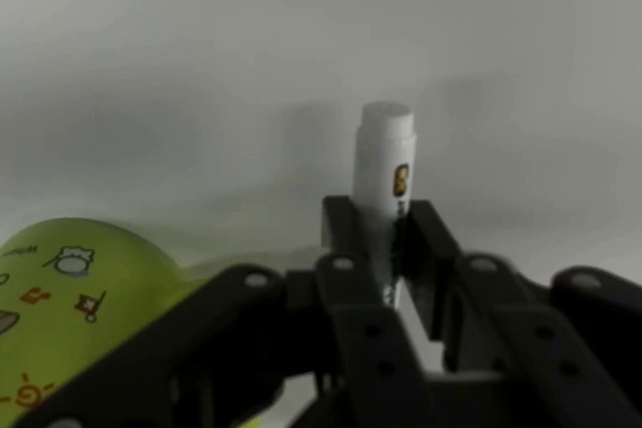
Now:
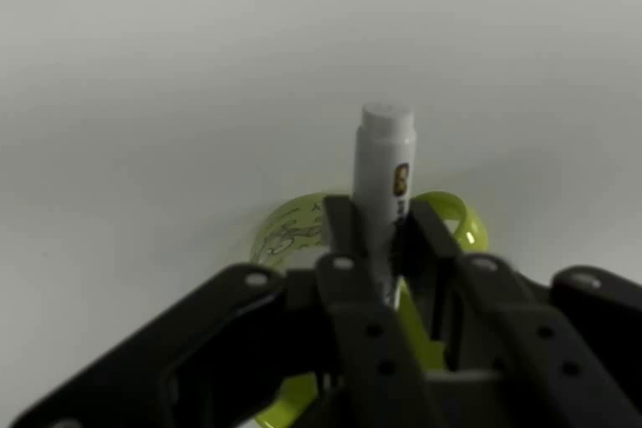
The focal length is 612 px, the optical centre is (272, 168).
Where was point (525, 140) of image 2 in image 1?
hidden
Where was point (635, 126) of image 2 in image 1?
[578, 255]
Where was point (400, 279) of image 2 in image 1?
on the gripper
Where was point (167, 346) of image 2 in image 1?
on the gripper
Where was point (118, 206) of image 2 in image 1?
out of view
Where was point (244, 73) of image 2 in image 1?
out of view
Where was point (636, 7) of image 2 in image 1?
out of view
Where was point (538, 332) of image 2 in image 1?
on the gripper
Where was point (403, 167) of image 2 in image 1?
moved
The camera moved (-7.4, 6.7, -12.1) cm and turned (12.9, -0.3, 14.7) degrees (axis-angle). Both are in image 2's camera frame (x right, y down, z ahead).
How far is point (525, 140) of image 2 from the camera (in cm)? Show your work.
Match in image 1: hidden, so can't triangulate
Estimated depth ~ 31.4 cm
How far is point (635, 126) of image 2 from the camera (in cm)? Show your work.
Match in image 1: (578, 255)
Lens distortion: small
Corrected for the turn = (578, 255) rotated by (-12.9, 0.3, -14.7) degrees = (626, 314)
Parallax in y = 314 - 126 = 188 px
Pixels from centre = 314 - 168 = 146 px
Depth = (focal length * move down - pixels from centre * move ahead) / parallax = (612 * 6.7 - 146 * (-12.1)) / 188 = (4100.4 - (-1766.6)) / 188 = 5867 / 188 = 31.2 cm
